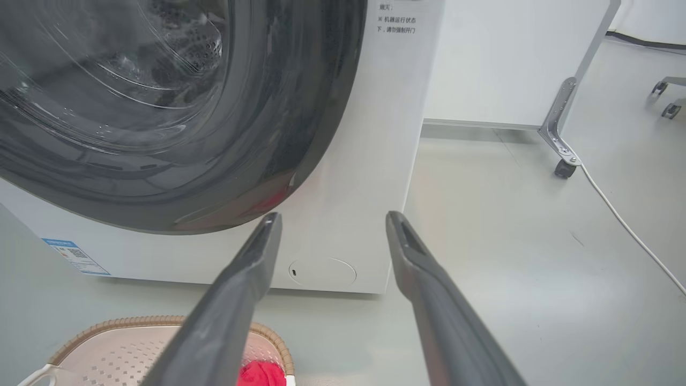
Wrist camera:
How far is the wheeled metal stand leg @ (563, 148) from where the picture was taken in centimetres? No need to be exact. Spell it out.
eighty-two centimetres

The spot at (221, 106) is how far from the camera in centimetres? No need to be exact. Spell it out.
twenty-six centimetres

What's the depth of the spot at (102, 157) in this frame in centimetres? No need to be exact. Spell it out.
thirty centimetres

